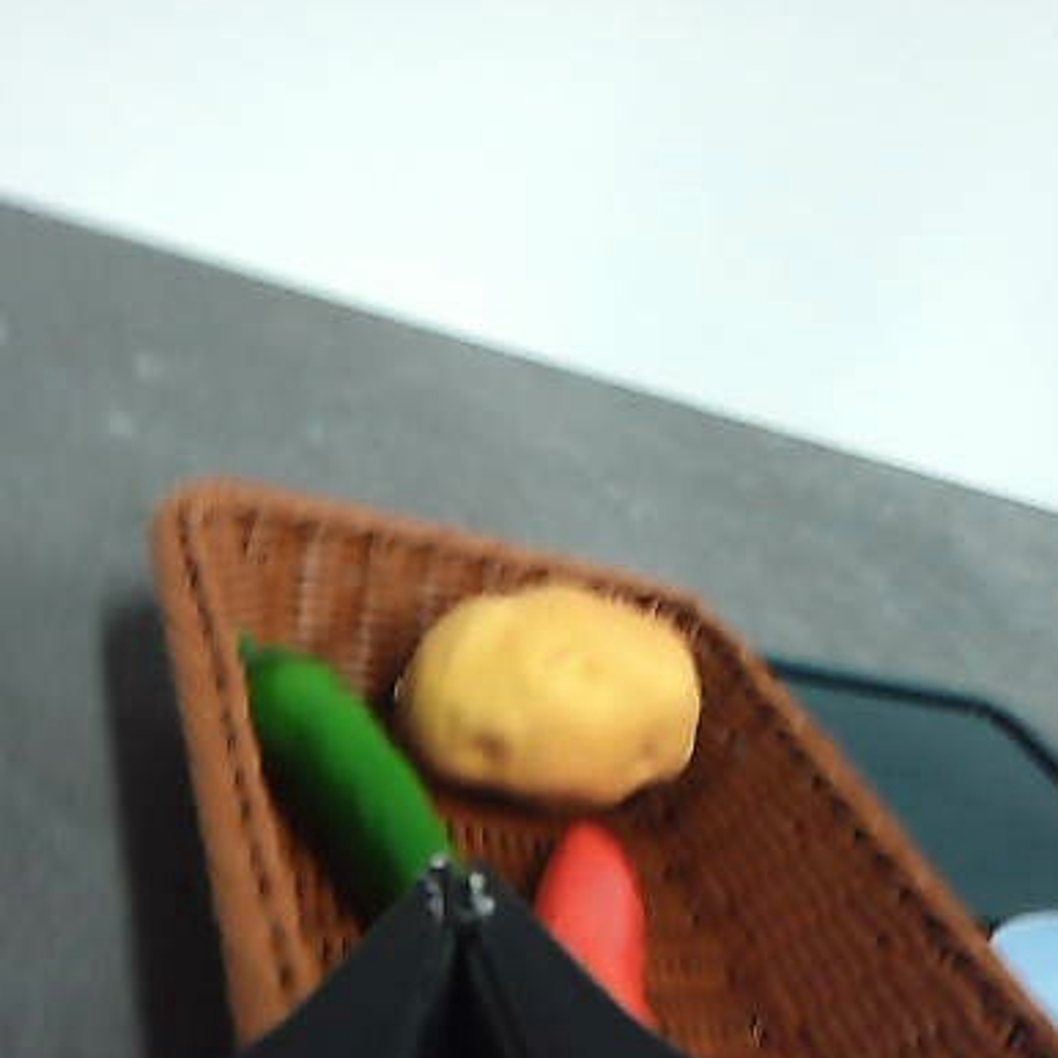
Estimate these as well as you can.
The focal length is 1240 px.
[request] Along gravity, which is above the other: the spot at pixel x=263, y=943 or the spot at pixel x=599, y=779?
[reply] The spot at pixel x=263, y=943
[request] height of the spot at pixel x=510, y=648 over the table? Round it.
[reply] 6 cm
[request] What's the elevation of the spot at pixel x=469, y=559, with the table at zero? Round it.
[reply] 5 cm
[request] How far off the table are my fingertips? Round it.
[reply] 13 cm
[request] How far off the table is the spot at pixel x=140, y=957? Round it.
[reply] 0 cm
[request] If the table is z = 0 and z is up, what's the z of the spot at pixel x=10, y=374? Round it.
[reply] 0 cm
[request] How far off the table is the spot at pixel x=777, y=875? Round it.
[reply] 3 cm
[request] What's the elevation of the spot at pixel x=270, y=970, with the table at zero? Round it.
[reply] 6 cm
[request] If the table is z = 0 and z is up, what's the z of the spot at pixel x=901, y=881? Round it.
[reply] 6 cm
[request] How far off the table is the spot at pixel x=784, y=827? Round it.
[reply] 4 cm
